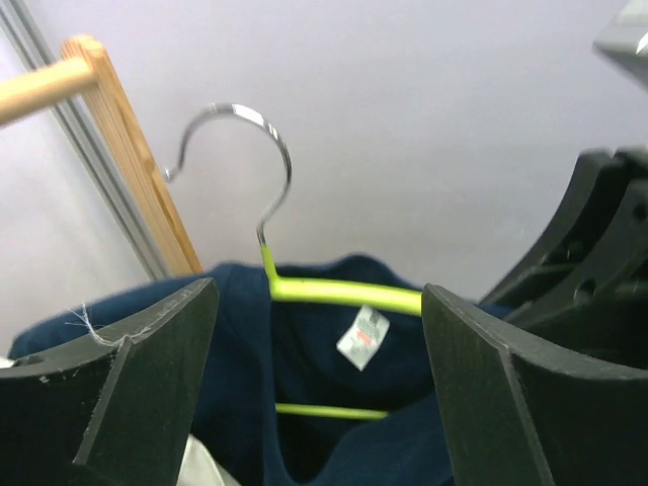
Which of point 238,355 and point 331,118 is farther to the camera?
point 331,118

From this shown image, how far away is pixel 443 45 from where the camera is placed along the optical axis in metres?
0.437

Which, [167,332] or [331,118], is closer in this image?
[167,332]

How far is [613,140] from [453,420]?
1.570 ft

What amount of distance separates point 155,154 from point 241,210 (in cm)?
16.4

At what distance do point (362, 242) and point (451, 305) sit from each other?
1.720 ft

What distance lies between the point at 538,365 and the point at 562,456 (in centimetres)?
1.5

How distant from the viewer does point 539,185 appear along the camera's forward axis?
1.659ft

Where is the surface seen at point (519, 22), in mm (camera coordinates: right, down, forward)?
(202, -230, 405)

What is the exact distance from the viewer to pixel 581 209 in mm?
164

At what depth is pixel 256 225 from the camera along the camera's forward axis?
68.0 cm

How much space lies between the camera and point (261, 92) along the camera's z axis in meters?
0.531

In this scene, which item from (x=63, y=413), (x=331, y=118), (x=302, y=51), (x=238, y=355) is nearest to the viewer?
(x=63, y=413)

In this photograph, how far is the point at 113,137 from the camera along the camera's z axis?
41.4cm

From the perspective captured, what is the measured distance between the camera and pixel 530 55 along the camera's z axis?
16.54 inches

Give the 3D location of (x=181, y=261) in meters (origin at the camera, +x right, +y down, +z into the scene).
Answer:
(-0.185, 0.022, 0.514)

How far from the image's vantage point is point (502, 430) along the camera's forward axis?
8.2 centimetres
